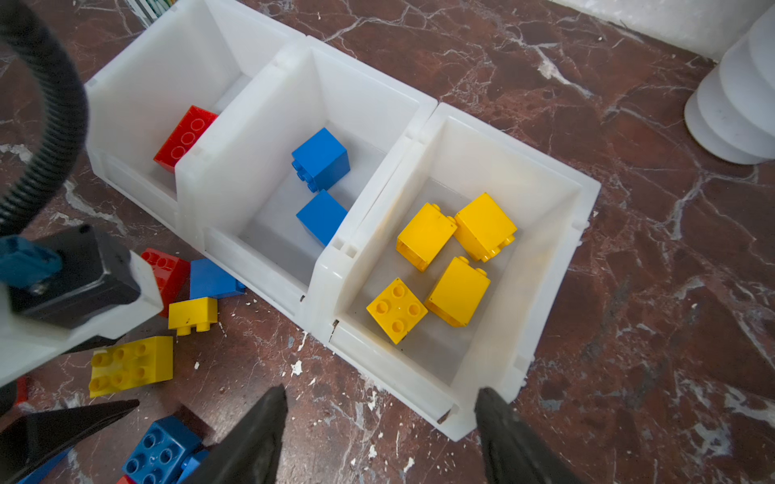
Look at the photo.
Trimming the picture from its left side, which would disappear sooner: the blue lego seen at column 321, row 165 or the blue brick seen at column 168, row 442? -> the blue brick
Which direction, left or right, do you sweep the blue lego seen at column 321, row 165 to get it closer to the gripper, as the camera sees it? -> right
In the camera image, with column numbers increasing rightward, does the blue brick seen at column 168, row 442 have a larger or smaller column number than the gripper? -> smaller
